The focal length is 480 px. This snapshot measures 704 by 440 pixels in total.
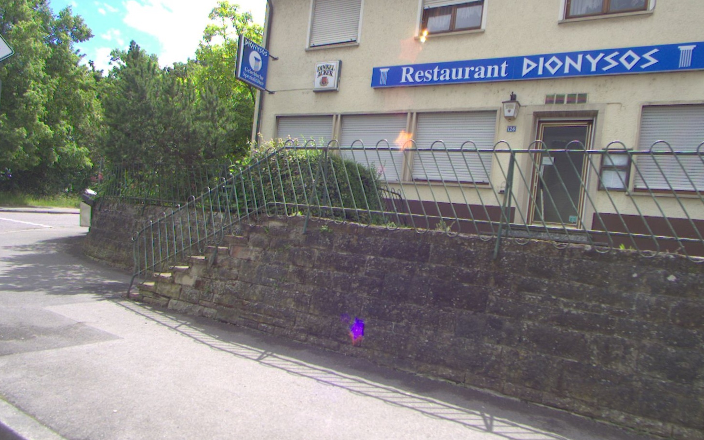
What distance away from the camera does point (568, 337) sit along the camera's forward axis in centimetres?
416

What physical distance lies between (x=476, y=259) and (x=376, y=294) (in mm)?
1137

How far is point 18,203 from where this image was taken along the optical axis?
2534 centimetres

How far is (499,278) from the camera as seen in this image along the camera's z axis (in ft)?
15.0

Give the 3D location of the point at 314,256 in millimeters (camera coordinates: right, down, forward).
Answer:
(-454, 427, 5720)

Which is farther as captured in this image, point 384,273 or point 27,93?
point 27,93

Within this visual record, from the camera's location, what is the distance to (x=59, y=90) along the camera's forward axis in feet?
89.0

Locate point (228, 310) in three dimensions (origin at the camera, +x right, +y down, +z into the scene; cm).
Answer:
(-159, 114, 612)

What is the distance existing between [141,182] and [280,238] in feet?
18.0

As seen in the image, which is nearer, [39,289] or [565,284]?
[565,284]

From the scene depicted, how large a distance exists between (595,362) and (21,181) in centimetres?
3236

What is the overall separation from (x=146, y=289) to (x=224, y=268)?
1.41 m

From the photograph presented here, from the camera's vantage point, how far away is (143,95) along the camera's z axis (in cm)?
878

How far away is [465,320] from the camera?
15.3 ft

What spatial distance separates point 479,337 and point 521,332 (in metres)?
0.40

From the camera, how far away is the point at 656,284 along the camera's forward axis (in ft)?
12.9

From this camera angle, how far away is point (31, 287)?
7.14 meters

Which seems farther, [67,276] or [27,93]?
[27,93]

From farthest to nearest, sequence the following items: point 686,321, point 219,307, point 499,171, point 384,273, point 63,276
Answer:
point 499,171, point 63,276, point 219,307, point 384,273, point 686,321

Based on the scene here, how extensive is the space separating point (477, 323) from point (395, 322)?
0.87 meters

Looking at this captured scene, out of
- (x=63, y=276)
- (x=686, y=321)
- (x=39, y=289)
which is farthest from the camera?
(x=63, y=276)

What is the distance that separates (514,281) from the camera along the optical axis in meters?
4.55

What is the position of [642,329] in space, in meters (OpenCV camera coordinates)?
(2.44, 0.89, 3.91)
